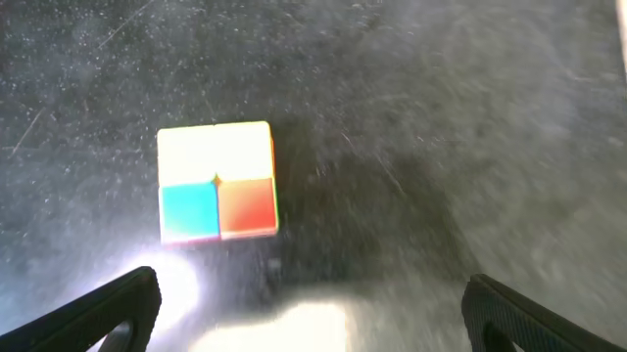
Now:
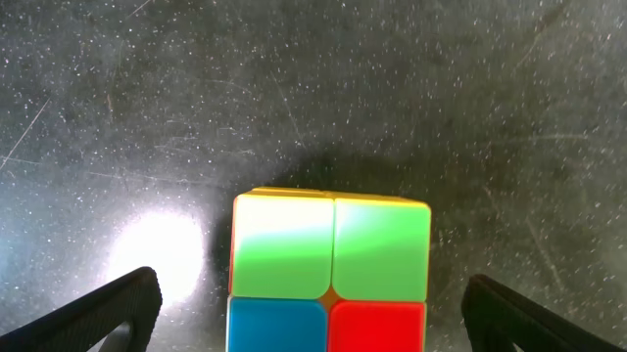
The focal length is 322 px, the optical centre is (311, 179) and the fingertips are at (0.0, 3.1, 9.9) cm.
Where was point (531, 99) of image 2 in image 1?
[367, 76]
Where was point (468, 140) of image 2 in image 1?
[328, 105]
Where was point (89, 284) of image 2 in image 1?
[75, 226]
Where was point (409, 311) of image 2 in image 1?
[263, 183]
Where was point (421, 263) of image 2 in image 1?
[266, 156]
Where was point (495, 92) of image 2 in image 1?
[341, 74]
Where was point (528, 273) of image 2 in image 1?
[381, 189]
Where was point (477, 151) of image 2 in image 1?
[335, 111]
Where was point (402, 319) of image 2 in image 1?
[259, 187]
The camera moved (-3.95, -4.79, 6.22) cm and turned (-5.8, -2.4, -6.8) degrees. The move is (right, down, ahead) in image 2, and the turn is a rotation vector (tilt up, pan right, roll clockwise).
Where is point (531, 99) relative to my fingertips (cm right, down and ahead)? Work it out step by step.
Same point in image 1: (367, 76)
Lens distortion: small
With the camera's turn undone = (367, 76) rotated by (5.8, 2.4, 6.8) degrees = (398, 46)
Disparity in x = 398 - 531 = -133 px
Pixels from centre = 398 - 311 = 87 px
Depth = (focal length · move right - pixels from centre · move ahead) / disparity = (322 · (-3.95) - 87 · 6.22) / (-133) = (-1271.9 - 541.14) / (-133) = -1813.04 / (-133) = 13.6 cm
Right of the camera = (x - centre x) · depth / focal length = (531 - 311) · 13.6 / 322 = 9.3 cm
Down from the camera = (y - centre y) · depth / focal length = (99 - 179) · 13.6 / 322 = -3.4 cm
From the fingertips = (right, down, depth) - fingertips = (9.3, -3.4, 13.6) - (0.0, 3.1, 9.9) = (9.3, -6.5, 3.7) cm
If I closed now, would that point be between the fingertips? no
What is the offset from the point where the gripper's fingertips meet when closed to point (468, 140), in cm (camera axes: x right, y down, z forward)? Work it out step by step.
Same point in image 1: (328, 105)
Lens distortion: small
With the camera's turn undone = (328, 105) rotated by (5.8, 2.4, 6.8) degrees = (353, 73)
Disparity in x = 353 - 468 = -115 px
Pixels from centre = 353 - 311 = 42 px
Depth = (focal length · move right - pixels from centre · move ahead) / disparity = (322 · (-3.95) - 42 · 6.22) / (-115) = (-1271.9 - 261.24) / (-115) = -1533.14 / (-115) = 13.3 cm
Right of the camera = (x - centre x) · depth / focal length = (468 - 311) · 13.3 / 322 = 6.5 cm
Down from the camera = (y - centre y) · depth / focal length = (140 - 179) · 13.3 / 322 = -1.6 cm
From the fingertips = (right, down, depth) - fingertips = (6.5, -1.6, 13.3) - (0.0, 3.1, 9.9) = (6.5, -4.7, 3.4) cm
If I closed now, would that point be between the fingertips? no
